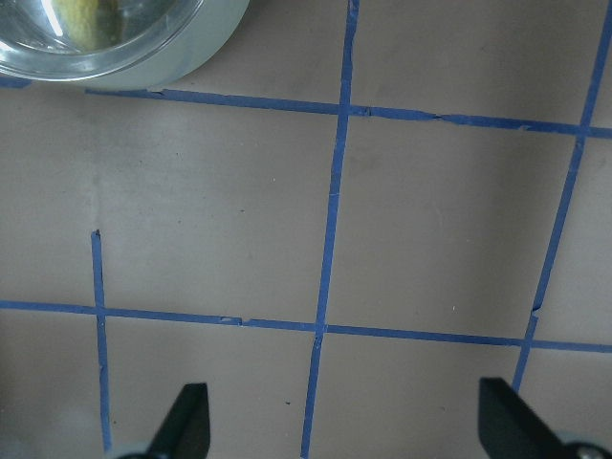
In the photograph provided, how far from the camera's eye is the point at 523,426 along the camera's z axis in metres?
0.111

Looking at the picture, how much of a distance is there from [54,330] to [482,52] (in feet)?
1.760

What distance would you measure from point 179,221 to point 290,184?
12.3 centimetres

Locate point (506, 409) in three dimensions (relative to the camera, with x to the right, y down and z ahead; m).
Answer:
(0.053, 0.048, 0.119)

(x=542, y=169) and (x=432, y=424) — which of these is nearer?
(x=542, y=169)

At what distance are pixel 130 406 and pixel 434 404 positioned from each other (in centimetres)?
36.5

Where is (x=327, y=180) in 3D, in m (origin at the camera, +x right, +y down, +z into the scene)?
(0.021, -0.052, 0.451)

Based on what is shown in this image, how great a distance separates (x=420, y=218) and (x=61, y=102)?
37.3 centimetres

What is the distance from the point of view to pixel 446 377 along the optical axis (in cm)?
52.2

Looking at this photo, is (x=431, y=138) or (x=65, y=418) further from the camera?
(x=65, y=418)

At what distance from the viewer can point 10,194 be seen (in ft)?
1.488

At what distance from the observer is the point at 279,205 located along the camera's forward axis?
458 millimetres

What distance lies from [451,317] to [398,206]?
147 millimetres

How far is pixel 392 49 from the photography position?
413 millimetres

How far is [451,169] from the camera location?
0.447m

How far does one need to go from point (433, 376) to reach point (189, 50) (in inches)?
16.95

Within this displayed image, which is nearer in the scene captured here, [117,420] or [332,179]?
[332,179]

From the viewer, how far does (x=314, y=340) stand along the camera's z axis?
50.6 centimetres

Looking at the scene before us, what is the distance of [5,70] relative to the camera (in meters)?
0.290

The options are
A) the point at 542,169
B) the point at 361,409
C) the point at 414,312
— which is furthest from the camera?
the point at 361,409

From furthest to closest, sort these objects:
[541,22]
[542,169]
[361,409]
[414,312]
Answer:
[361,409] > [414,312] > [542,169] > [541,22]

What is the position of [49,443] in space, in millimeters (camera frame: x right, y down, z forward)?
(-321, 264, 549)

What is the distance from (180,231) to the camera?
1.530ft
